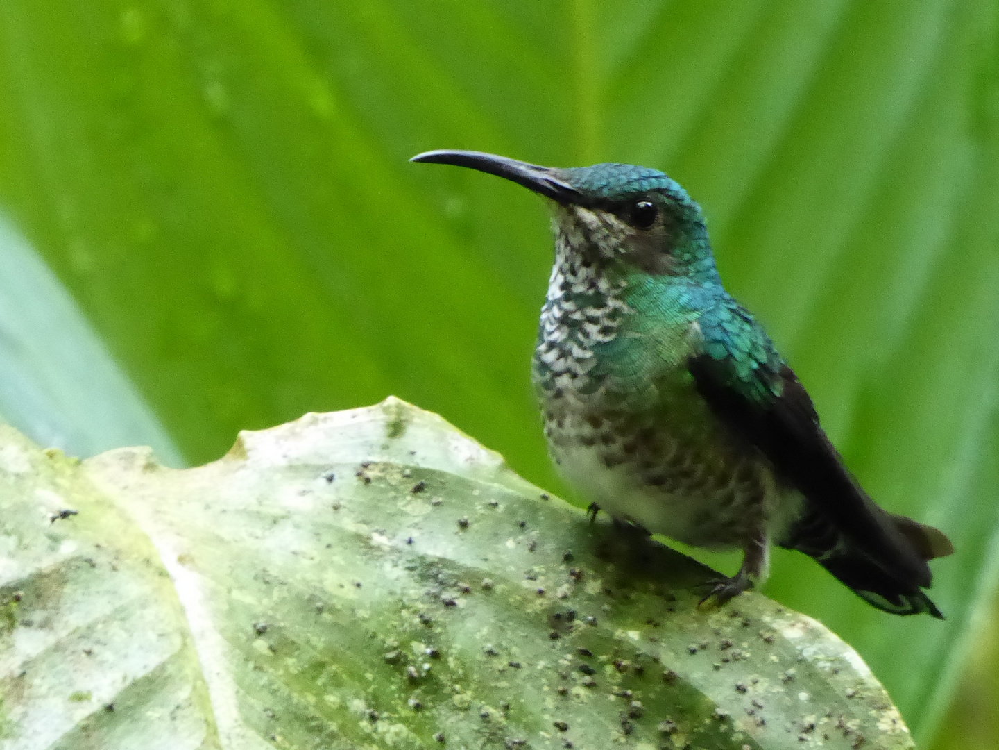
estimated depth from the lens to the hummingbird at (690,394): 24.4 cm
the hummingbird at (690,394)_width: 3.8 cm
